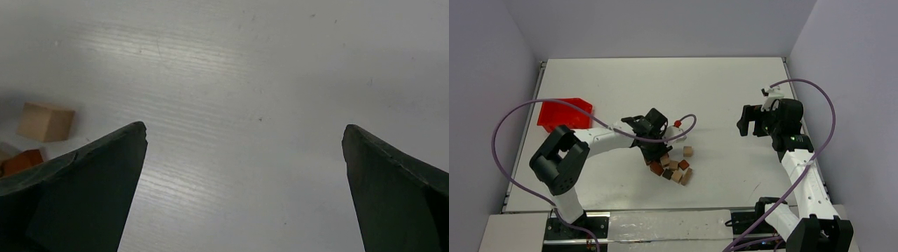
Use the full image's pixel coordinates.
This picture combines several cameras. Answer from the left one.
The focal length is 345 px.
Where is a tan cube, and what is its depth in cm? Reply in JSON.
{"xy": [45, 121], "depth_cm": 29.4}
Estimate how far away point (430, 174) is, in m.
0.089
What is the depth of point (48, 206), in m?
0.081
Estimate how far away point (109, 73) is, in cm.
32.0
